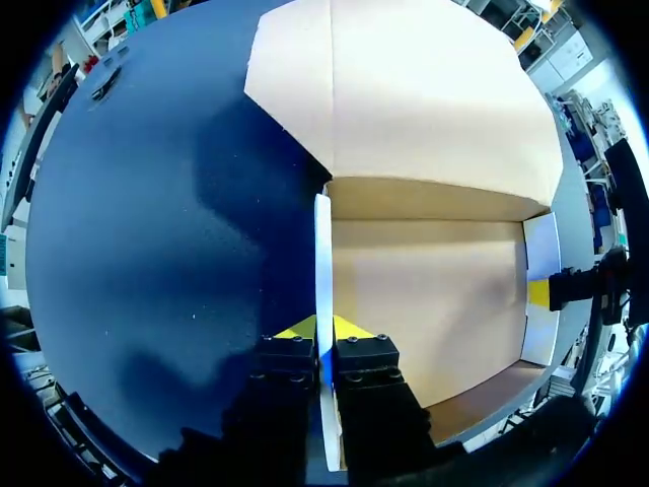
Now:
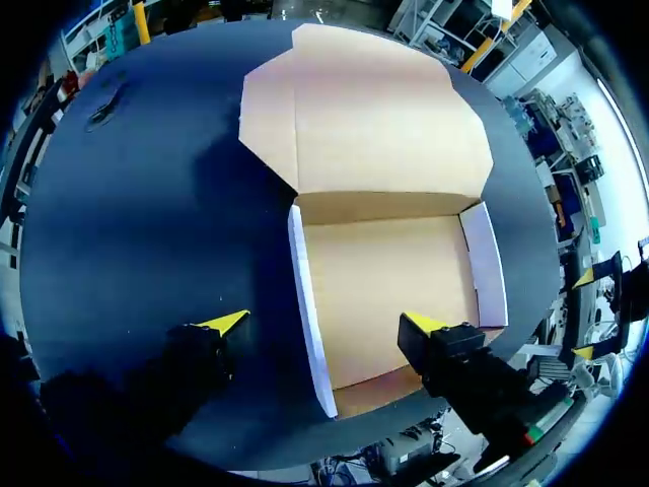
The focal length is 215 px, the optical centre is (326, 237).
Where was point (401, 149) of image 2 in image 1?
[468, 125]
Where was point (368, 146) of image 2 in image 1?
[426, 114]
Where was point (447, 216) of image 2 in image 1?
[510, 224]
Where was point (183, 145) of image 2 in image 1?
[186, 115]
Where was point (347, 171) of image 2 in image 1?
[395, 147]
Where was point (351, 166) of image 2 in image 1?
[401, 140]
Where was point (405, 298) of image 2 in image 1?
[449, 327]
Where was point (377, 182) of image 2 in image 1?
[438, 167]
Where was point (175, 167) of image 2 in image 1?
[175, 141]
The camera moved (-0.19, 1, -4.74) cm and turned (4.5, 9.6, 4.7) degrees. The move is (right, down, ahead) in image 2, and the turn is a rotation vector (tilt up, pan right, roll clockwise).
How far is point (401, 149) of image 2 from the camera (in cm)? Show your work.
In image 1: (468, 125)
Lens distortion: too large to triangulate
Estimated depth ≈ 14.4 cm
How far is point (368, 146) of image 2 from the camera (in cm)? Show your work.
In image 1: (426, 114)
Lens distortion: too large to triangulate
Estimated depth ≈ 13.7 cm
